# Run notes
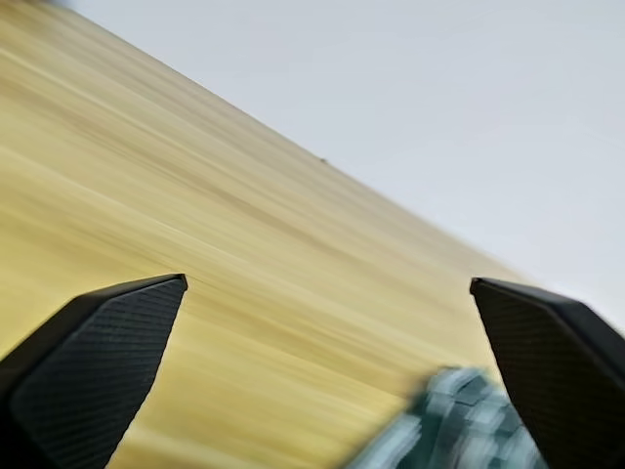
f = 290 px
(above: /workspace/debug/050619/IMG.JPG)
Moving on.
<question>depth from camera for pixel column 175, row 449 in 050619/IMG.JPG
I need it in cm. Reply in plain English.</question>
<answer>Somewhere near 14.3 cm.</answer>
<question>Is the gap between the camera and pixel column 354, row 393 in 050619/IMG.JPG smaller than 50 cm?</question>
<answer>Yes</answer>
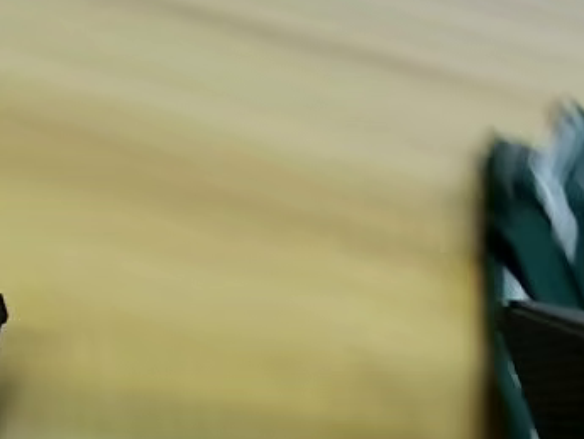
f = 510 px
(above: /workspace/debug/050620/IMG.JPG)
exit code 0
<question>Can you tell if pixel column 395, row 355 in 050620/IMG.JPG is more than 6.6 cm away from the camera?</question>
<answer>Yes</answer>
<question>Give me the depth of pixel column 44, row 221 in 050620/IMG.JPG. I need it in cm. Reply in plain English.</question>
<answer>It's roughly 14.5 cm from the lens.</answer>
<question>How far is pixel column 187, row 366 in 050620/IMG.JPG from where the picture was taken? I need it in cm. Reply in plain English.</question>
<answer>Its depth is about 12.4 cm.</answer>
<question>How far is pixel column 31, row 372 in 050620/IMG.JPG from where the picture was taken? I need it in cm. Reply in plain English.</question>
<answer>Around 10.9 cm.</answer>
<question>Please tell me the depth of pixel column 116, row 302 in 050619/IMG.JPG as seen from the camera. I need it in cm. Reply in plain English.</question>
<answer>I'd estimate 6.6 cm.</answer>
